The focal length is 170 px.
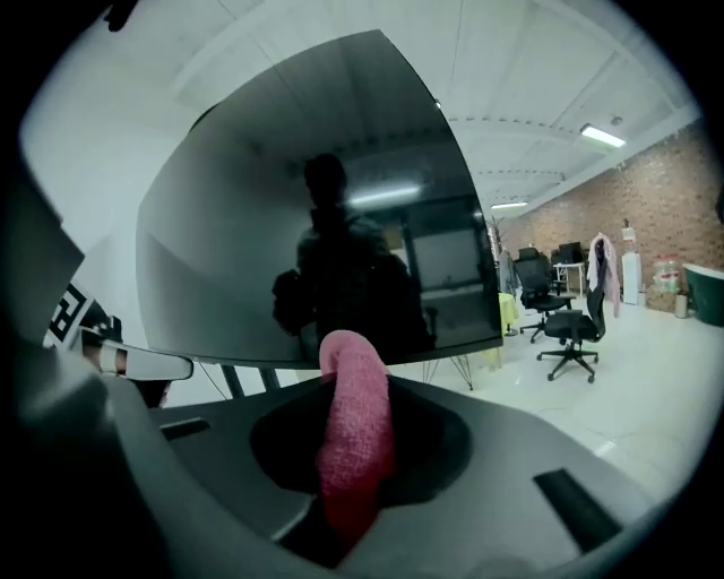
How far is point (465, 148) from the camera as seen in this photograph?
1897 mm

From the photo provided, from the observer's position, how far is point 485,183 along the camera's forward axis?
9.488 feet

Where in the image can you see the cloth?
(353, 420)

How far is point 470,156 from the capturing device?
6.798 ft
